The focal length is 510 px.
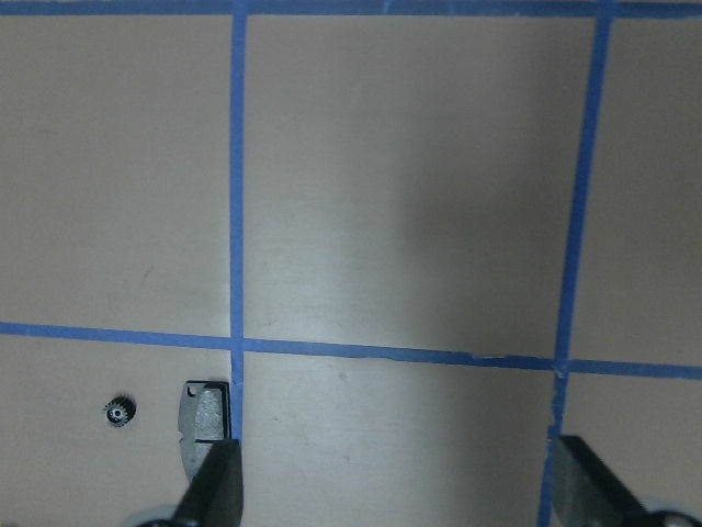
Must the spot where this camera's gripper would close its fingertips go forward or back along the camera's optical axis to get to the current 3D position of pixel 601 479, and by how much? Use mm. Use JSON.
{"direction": "back", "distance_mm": 42}

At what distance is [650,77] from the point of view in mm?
331

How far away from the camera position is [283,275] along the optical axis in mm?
377

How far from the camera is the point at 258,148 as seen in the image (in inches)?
14.32

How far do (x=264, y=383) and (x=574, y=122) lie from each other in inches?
11.42

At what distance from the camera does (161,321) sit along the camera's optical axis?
1.286 feet

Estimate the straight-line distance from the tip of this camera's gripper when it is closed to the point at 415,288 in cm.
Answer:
21.5

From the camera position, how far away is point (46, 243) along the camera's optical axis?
39.1 centimetres

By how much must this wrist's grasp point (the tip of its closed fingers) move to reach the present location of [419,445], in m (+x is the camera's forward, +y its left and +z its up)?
(0.227, -0.037, -0.079)

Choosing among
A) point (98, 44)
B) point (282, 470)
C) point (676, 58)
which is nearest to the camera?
point (676, 58)

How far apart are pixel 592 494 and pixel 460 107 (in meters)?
0.28

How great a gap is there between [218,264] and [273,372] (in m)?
0.09

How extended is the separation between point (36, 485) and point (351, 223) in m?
0.35

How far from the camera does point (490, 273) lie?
0.36 metres

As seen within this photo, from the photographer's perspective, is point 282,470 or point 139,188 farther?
point 282,470

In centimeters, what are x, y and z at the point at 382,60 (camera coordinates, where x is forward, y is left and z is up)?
(34.6, -1.9, 13.9)

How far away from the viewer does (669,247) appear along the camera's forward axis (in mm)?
347

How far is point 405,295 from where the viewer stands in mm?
370

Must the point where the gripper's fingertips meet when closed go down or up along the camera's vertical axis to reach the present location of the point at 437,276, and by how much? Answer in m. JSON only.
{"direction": "up", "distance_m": 0.050}

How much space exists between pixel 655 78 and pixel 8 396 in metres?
0.54

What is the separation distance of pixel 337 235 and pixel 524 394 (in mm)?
180

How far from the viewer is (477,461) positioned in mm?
385

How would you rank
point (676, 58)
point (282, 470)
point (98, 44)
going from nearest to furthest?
point (676, 58) < point (98, 44) < point (282, 470)

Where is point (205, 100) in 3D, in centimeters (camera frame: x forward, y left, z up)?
(36.2, 10.5, 11.7)

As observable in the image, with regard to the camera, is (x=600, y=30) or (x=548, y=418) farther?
(x=548, y=418)

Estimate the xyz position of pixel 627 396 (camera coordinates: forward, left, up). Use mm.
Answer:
(366, -197, -95)

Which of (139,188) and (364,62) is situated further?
(139,188)
